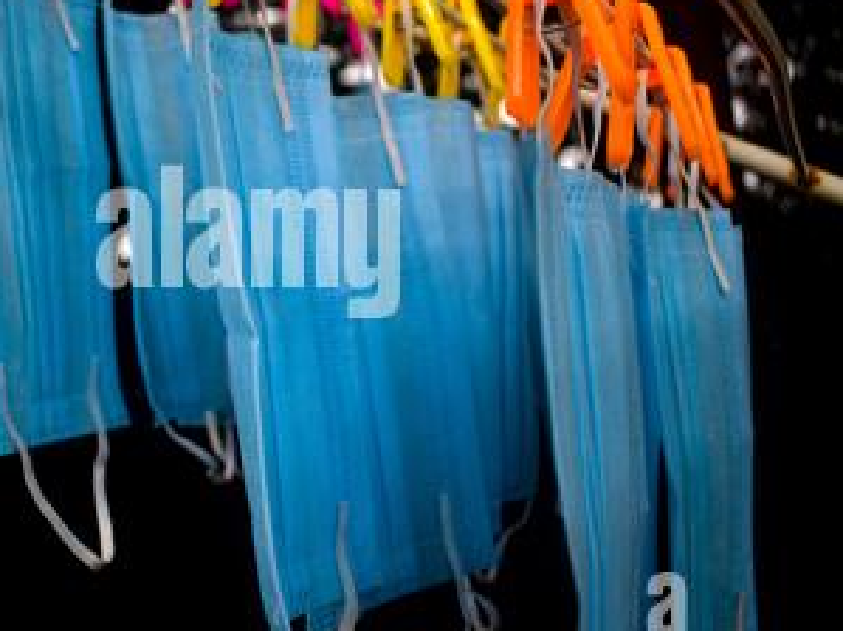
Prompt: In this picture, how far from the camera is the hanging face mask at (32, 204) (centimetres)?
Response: 47.9 cm

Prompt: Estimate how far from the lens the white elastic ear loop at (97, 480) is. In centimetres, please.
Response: 45.0 cm

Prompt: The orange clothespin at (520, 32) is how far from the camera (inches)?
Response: 19.5 in

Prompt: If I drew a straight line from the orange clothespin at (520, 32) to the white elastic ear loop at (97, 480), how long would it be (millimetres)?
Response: 185 mm

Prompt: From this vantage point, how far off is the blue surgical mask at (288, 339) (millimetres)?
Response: 453 mm

